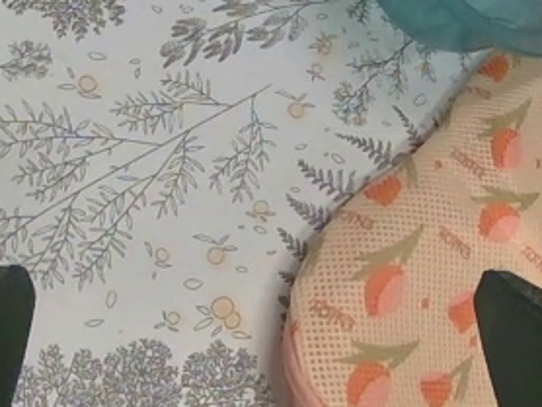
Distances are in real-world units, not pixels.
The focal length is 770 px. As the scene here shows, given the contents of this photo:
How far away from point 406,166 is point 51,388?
20.5 cm

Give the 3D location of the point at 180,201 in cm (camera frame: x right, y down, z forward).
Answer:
(-4.1, -0.1, 34.9)

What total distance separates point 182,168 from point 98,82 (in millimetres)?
54

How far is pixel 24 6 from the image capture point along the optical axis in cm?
32.9

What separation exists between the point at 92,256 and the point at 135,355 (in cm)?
4.6

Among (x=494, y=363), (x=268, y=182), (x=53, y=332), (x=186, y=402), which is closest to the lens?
(x=494, y=363)

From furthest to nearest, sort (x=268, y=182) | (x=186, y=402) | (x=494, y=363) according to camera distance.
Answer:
(x=268, y=182)
(x=186, y=402)
(x=494, y=363)

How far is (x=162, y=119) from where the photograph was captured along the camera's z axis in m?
0.352

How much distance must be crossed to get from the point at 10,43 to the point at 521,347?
0.266 meters

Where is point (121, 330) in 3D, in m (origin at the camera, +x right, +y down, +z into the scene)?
(-0.064, 0.054, 0.327)

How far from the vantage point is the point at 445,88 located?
442mm

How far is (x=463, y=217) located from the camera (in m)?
0.395

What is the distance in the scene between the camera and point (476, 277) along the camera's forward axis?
15.38 inches

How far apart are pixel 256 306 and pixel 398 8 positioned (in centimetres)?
17.7

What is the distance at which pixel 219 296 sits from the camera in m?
0.351

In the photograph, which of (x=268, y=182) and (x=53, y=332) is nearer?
(x=53, y=332)

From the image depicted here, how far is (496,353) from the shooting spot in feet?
0.458

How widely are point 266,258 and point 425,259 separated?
8.0 cm

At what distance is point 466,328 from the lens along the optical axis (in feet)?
1.268

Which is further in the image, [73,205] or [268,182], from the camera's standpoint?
[268,182]

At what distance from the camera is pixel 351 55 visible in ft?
1.351

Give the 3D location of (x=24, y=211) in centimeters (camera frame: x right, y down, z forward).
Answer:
(-10.2, 0.3, 31.5)
